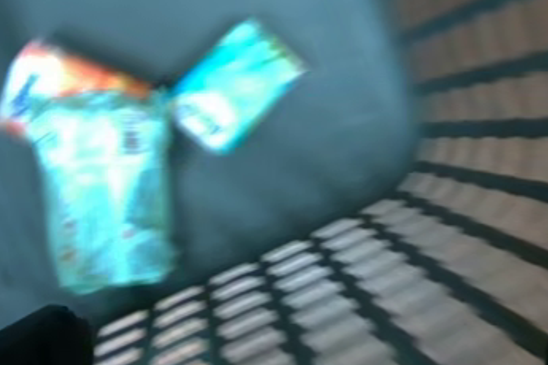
how far away is the pale green packet at x=97, y=130 from the camera in this shot
=> ~30.3 centimetres
What is the true length of the pale green packet at x=97, y=130, not its size in pixels?
=> ~11.7 centimetres
The pale green packet at x=97, y=130 width?
=> ~7.0 centimetres
